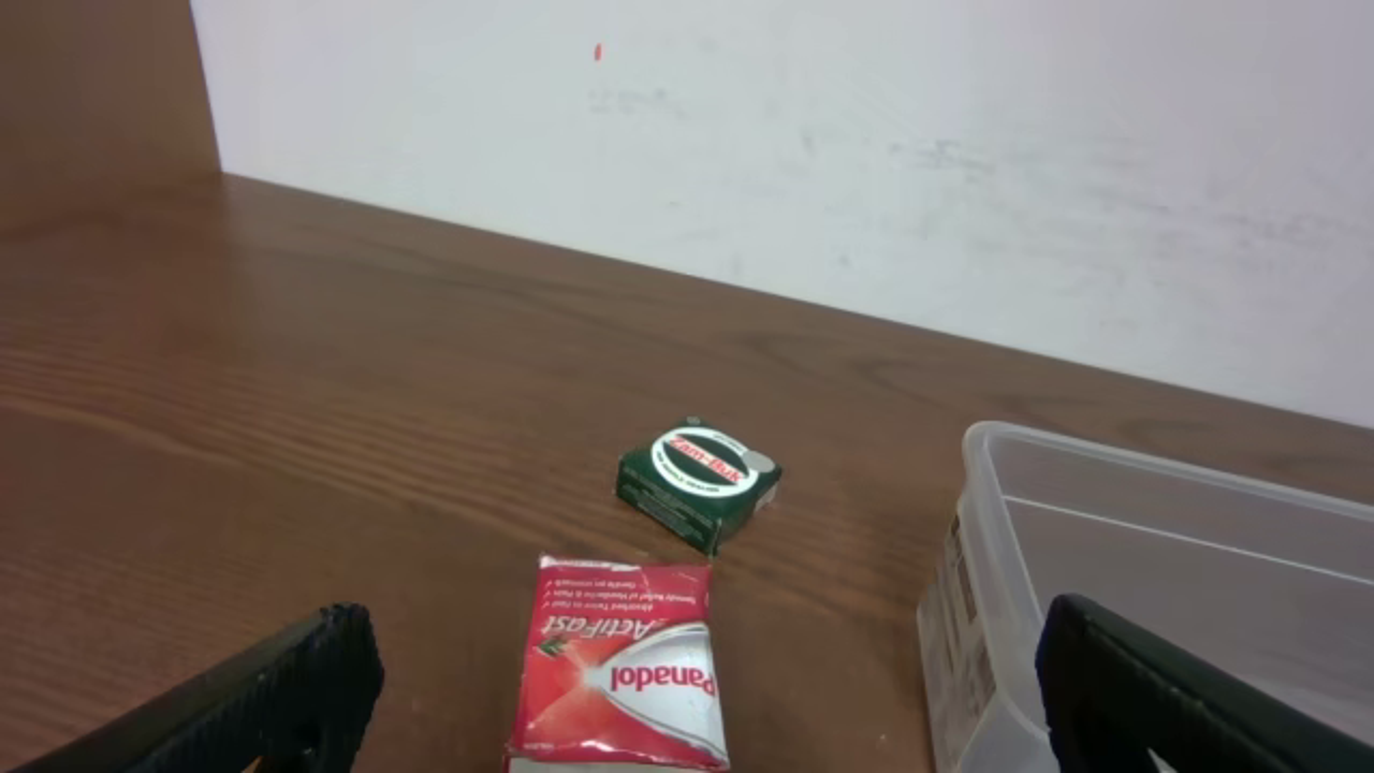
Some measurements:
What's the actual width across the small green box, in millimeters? 62 millimeters.
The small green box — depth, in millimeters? 343 millimeters.
